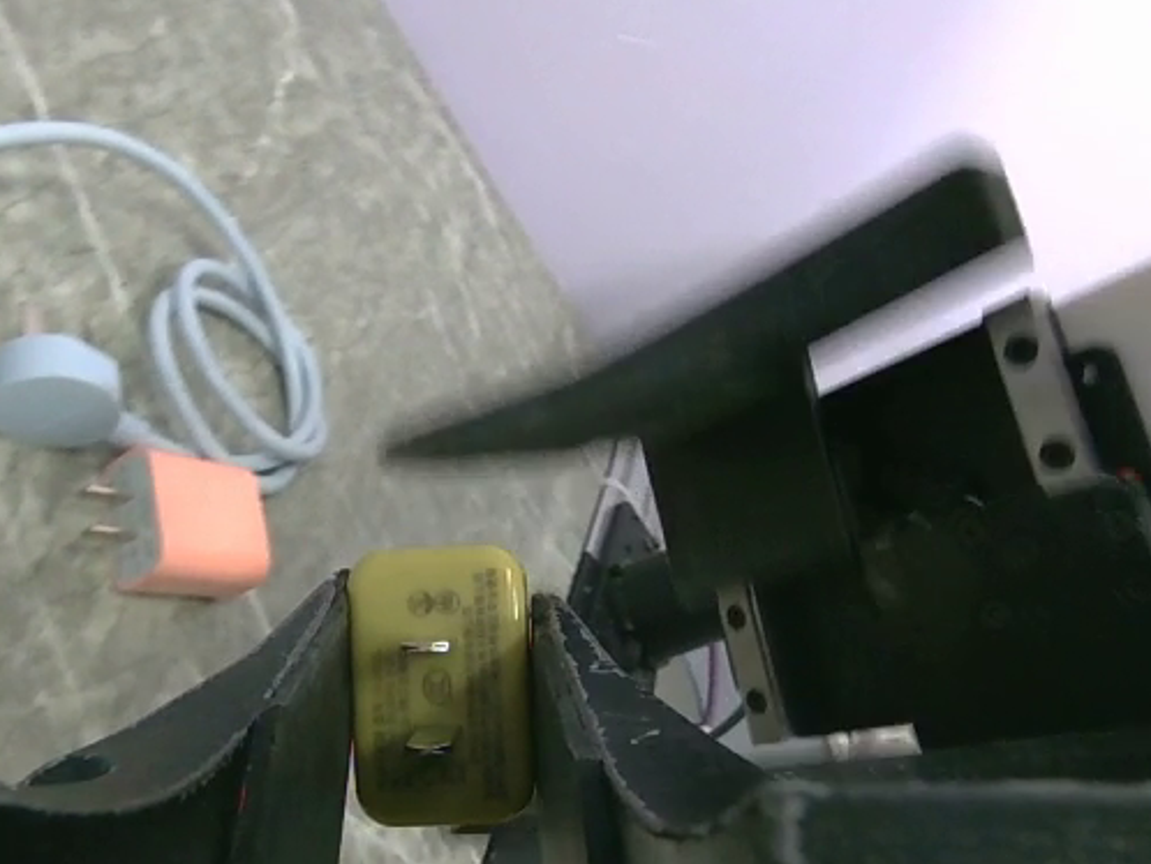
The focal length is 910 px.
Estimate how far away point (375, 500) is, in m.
0.406
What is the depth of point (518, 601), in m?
0.134
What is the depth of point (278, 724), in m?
0.089
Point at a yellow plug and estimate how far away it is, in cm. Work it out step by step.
Position in the image: (437, 615)
Edge pixels: (437, 548), (445, 823)
Apparent span = √((445 - 437)² + (823 - 548)²) = 275 px
True span ≈ 3.9 cm
Distance = focal length · true span / apparent span = 910 · 3.9 / 275 = 12.9 cm
